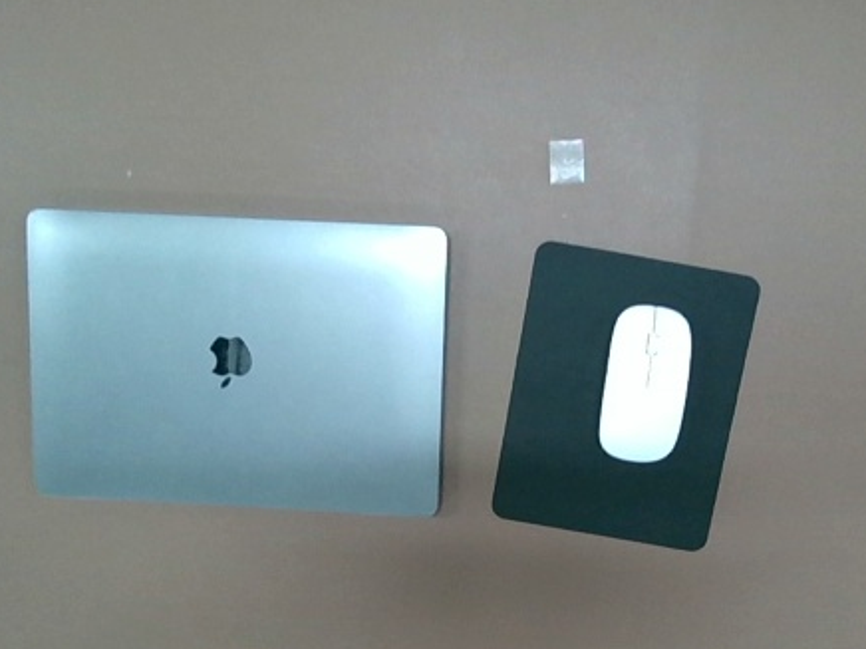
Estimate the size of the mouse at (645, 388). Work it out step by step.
Actual size ≈ 11.3 cm
Edge pixels: (635, 460), (657, 307)
Size in pixels = √((657 − 635)² + (460 − 307)²) = 155 px
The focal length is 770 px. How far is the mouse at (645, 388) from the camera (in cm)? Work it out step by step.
Distance from the camera = focal length × actual size / size in pixels = 770 × 11.3 / 155 = 56.1 cm
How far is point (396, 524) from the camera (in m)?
0.581
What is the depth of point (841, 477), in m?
0.569
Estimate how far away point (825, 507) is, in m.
0.572
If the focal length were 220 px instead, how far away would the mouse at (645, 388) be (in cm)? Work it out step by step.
Distance from the camera = focal length × actual size / size in pixels = 220 × 11.3 / 155 = 16.0 cm
